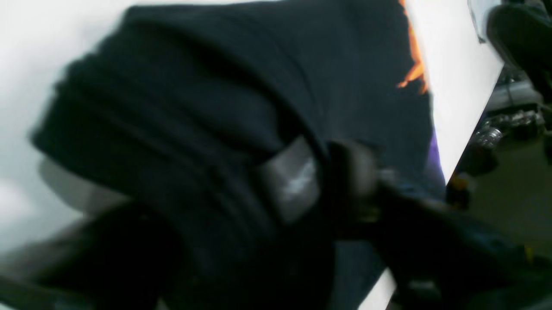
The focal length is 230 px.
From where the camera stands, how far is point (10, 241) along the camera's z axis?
7.2 centimetres

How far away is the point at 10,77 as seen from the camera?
2.85 inches
